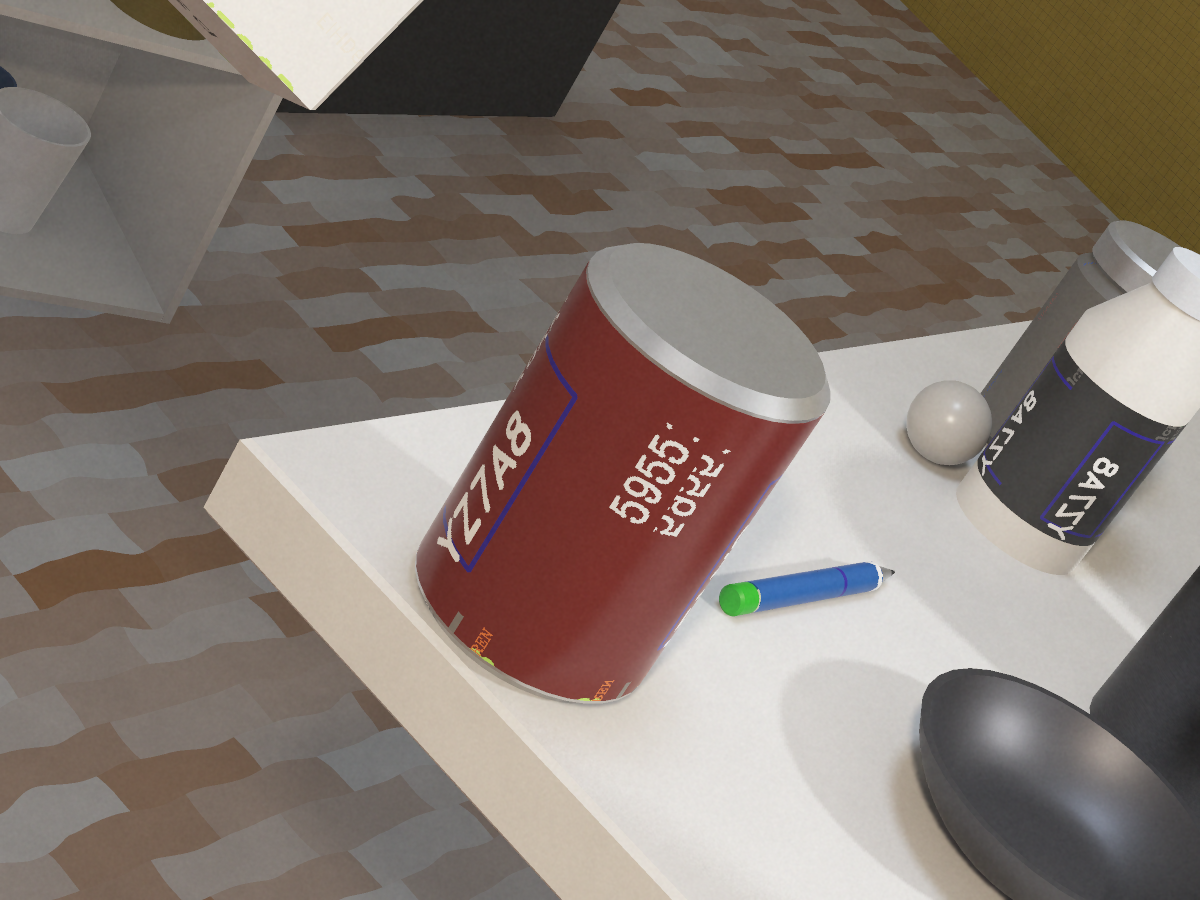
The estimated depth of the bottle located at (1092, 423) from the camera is 819 mm.
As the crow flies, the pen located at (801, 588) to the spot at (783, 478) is 87 mm.
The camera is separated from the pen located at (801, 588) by 721 mm.
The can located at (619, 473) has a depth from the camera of 575 mm.
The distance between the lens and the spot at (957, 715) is 690 mm.
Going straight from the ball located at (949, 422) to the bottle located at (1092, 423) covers 61 mm.
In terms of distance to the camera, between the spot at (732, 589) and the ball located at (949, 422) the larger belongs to the ball located at (949, 422).
